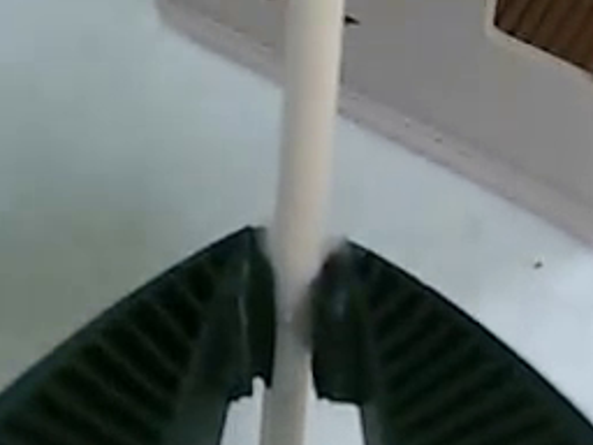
**Question:** How much distance separates the camera from point (79,351)? Answer in a sentence.
**Answer:** From the look of it, point (79,351) is 111 mm from the camera.

**Question:** How much distance separates the camera from point (364,381)? Answer in a sentence.
**Answer:** From the look of it, point (364,381) is 116 mm from the camera.

**Question:** How much distance separates the camera from point (151,137)? Answer in a sentence.
**Answer:** From the look of it, point (151,137) is 258 mm from the camera.

**Question:** How much distance separates the camera from point (209,202)? Answer in a sentence.
**Answer:** From the look of it, point (209,202) is 249 mm from the camera.

**Question:** How much distance separates the camera from point (1,242)? Answer in a sentence.
**Answer:** From the look of it, point (1,242) is 249 mm from the camera.

**Question:** How much distance separates the camera from point (404,425)? Answer in a sentence.
**Answer:** From the look of it, point (404,425) is 103 mm from the camera.

